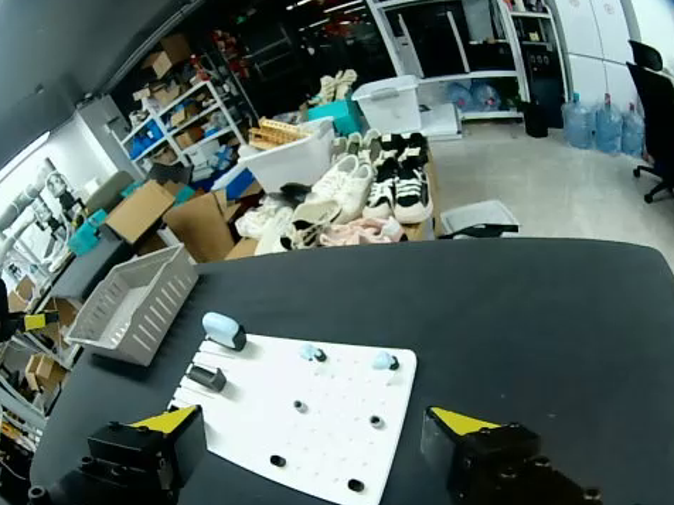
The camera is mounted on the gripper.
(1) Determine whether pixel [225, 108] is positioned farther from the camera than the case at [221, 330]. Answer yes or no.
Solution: Yes
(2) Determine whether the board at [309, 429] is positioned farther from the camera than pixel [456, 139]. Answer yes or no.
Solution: No
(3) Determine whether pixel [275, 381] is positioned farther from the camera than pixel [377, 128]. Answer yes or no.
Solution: No
